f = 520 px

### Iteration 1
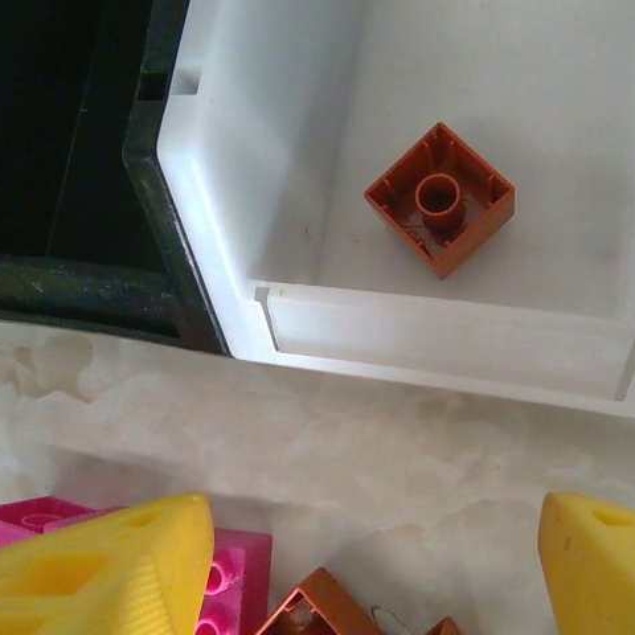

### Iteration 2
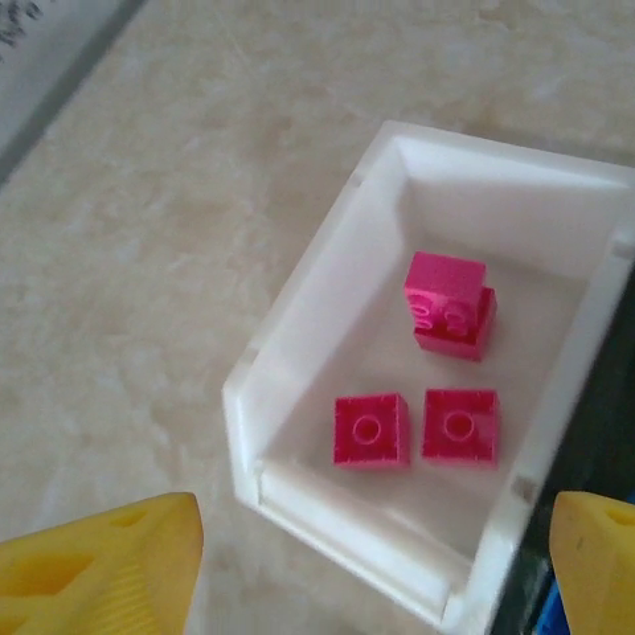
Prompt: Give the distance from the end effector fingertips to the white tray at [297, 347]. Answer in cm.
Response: About 13.7 centimeters straight-line.

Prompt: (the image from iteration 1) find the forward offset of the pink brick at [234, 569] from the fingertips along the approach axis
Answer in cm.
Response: 3.9 centimeters in the pointing direction.

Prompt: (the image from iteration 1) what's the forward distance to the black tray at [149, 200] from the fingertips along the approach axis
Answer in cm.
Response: Approx. 5.3 centimeters.

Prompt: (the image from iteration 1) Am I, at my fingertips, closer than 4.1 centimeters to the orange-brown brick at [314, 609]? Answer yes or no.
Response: No.

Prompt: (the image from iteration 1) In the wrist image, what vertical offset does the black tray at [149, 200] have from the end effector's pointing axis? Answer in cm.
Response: I'd say 4.6 centimeters up.

